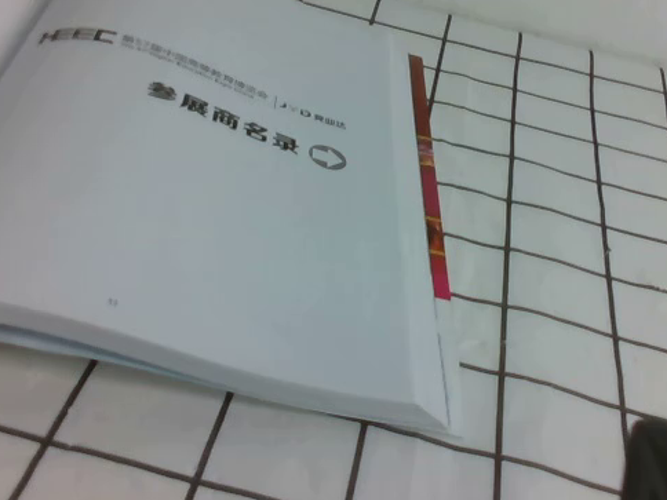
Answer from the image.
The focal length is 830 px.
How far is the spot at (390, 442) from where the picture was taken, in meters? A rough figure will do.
0.30m.
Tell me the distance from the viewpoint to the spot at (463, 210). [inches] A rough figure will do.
16in.
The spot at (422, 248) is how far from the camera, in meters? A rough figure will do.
0.37m.
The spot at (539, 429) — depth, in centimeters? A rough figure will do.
32cm.
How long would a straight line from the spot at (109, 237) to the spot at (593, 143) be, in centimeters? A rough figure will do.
30cm.
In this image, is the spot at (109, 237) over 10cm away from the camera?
Yes.
